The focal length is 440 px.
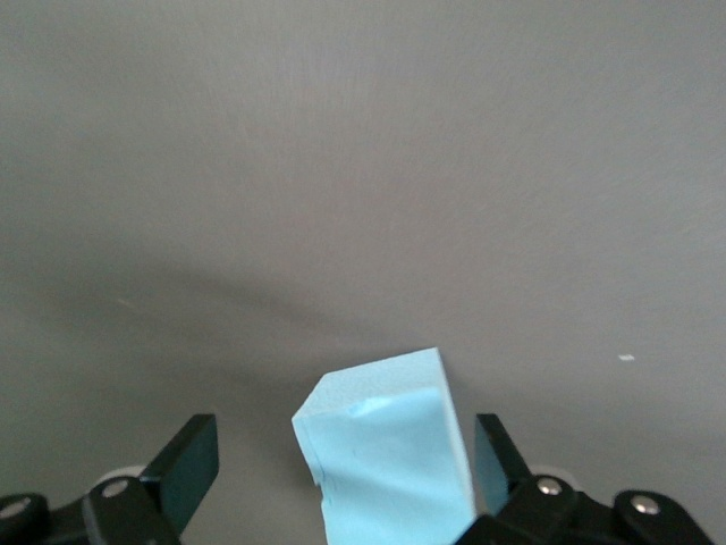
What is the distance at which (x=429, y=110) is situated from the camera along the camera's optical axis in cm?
20.8

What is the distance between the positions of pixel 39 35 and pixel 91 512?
0.238 meters

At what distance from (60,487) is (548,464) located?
26.7cm

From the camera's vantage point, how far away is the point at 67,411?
9.50 inches

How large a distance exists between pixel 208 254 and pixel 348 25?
13.2 centimetres

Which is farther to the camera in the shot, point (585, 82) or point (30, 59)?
point (30, 59)

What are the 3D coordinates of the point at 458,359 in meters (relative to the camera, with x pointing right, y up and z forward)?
(0.046, -0.042, 0.218)

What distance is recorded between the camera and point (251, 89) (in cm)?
21.5

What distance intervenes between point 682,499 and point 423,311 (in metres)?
0.158

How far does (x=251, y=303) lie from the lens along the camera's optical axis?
22.5 centimetres

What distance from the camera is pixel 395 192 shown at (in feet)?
0.700

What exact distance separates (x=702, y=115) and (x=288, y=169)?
0.634 ft

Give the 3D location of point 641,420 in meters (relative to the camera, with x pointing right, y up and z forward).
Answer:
(0.135, -0.072, 0.213)

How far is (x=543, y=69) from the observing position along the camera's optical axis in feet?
0.662

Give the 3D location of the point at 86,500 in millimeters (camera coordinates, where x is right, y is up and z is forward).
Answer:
(-67, -54, 104)

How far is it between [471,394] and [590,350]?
61mm

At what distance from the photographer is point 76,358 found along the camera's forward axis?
237 millimetres

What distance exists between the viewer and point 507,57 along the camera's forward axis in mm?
203

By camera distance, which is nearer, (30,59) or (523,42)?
(523,42)

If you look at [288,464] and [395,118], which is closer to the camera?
[395,118]

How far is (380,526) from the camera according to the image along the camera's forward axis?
0.170 metres
